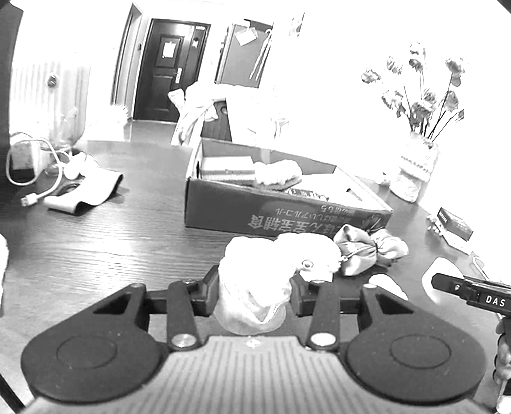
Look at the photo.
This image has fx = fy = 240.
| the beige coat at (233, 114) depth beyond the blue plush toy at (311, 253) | 0.8 meters |
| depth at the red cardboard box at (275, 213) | 0.3 meters |
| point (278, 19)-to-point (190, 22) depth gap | 1.0 meters |
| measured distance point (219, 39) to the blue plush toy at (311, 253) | 4.7 meters |
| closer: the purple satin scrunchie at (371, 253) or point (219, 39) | The purple satin scrunchie at (371, 253) |
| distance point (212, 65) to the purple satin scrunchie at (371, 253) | 4.6 meters |
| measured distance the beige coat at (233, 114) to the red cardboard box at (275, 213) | 0.9 meters |
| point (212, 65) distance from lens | 3.8 meters |
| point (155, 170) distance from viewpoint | 0.4 meters |
